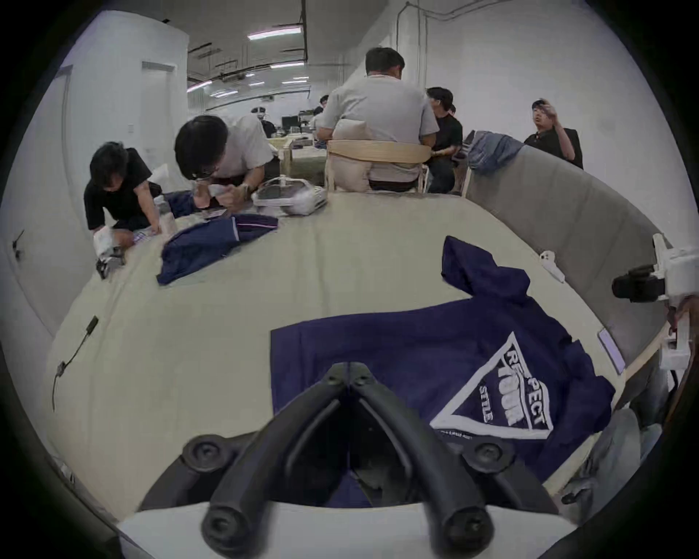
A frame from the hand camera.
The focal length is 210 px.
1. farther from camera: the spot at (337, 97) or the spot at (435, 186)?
The spot at (435, 186)
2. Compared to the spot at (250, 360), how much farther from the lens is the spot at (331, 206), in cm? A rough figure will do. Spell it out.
Forty-seven centimetres
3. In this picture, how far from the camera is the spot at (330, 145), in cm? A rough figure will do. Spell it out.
Eighty-six centimetres
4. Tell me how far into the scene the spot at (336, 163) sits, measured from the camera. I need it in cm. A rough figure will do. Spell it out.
Ninety-one centimetres
